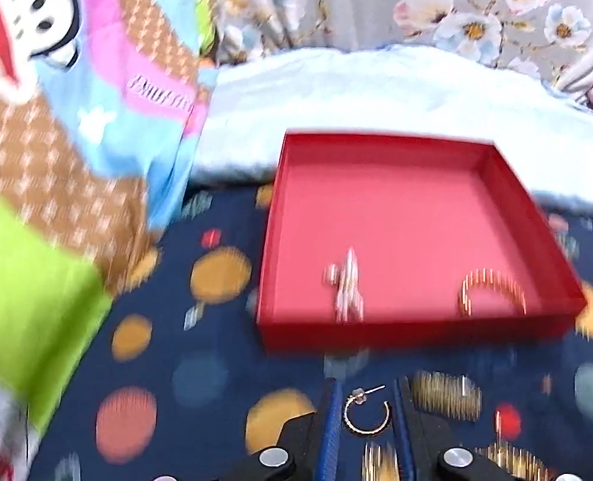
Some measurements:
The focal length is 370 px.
Operator: Estimate the distance between the camera and pixel [504, 371].
Robot: 8.4 inches
Operator: Tell me which of pixel [284, 42] and pixel [162, 188] is more distant from the lens.
Robot: Pixel [284, 42]
Operator: Between pixel [557, 384] and pixel [493, 101], what's closest to the camera?
Robot: Pixel [557, 384]
Operator: Compared with pixel [163, 153], is pixel [226, 278] closer to the camera?
Robot: Yep
